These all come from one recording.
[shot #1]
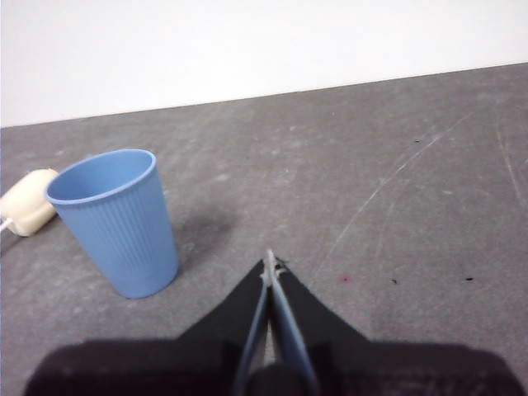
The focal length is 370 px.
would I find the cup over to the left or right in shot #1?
Left.
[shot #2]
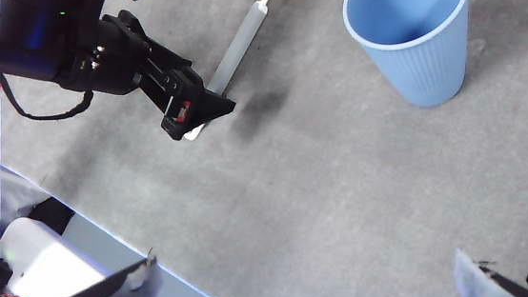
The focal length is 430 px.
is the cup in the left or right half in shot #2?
Right.
